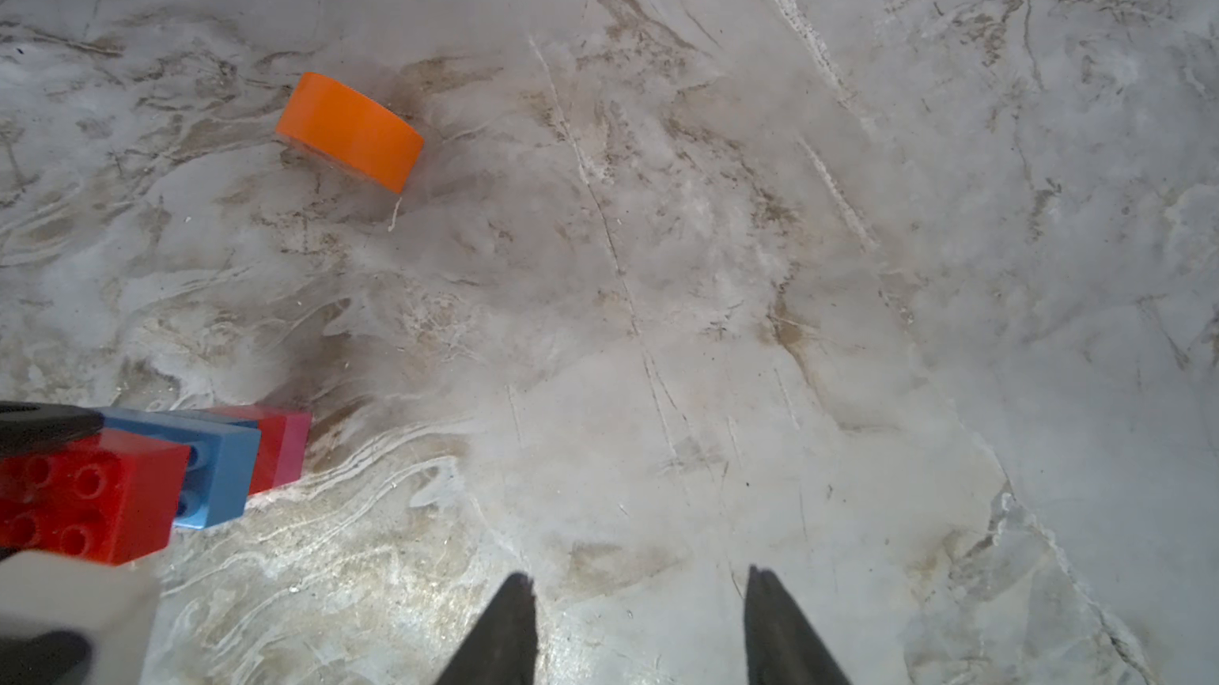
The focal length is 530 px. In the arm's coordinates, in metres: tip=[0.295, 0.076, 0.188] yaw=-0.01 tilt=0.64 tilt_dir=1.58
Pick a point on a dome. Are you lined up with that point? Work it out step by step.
Dome: pixel (349, 129)
Spot straight below the gripper: (652, 471)
Offset right in the picture ≈ -0.147 m
Offset up in the picture ≈ 0.151 m
Picture right, in the arm's axes = (cos(yaw), sin(yaw)) = (cos(-0.01), sin(-0.01)) = (1.000, -0.010)
Picture up, in the arm's axes = (-sin(yaw), cos(yaw)) = (0.010, 1.000)
Move = offset right × picture right + offset up × picture up = -0.147 × (1.000, -0.010) + 0.151 × (0.010, 1.000) = (-0.145, 0.152) m
Goal = tip + move = (0.295, 0.076) + (-0.145, 0.152) = (0.150, 0.228) m
Length of the move = √((-0.145)² + 0.152²) = 0.210 m
Lined up (within 0.02 m)? 0.210 ≥ 0.02, so no
